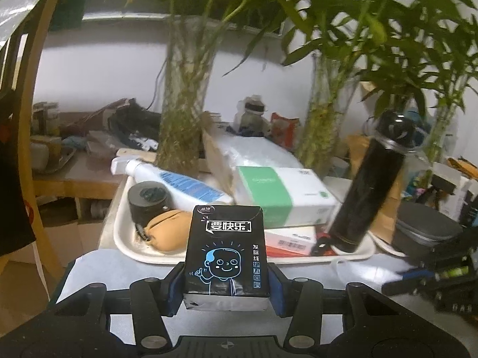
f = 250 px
Question: Suppose a person claims the tan pouch is farther from the lens than the black tissue pack. Is that person right or wrong?
Answer: right

Question: After img = np.flipud(img), which side of the black tissue pack is the black flask on, right or left?
Answer: right

Question: If the photo were rotated 180 degrees, which side of the black flask would the lotion bottle at (175,182) be on, right or left?
Answer: right

Question: Reading the photo as a north-up map, which of the black tissue pack or the lotion bottle at (175,182) would you reach first when walking in from its southern edge?
Answer: the black tissue pack

Question: If pixels are streamed from the bottom row upward, does the lotion bottle at (175,182) arrive before the black tissue pack?
Answer: no

Question: If the photo were flipped vertically, which side would the cream tray at (121,232) be on, left or right?
Answer: left

